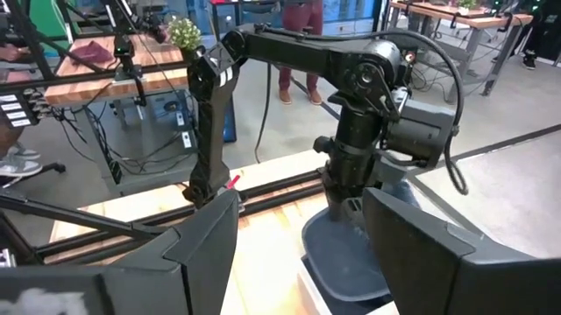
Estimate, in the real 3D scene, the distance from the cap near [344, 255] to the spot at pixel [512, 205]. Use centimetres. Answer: 203.3 cm.
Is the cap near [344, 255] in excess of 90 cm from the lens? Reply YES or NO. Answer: NO.
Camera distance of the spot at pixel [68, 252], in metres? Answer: 0.621 m.
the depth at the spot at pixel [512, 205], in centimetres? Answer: 188.8 cm.
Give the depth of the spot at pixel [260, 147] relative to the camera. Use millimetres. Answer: 2462 mm.
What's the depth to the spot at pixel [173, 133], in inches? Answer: 93.0 in.
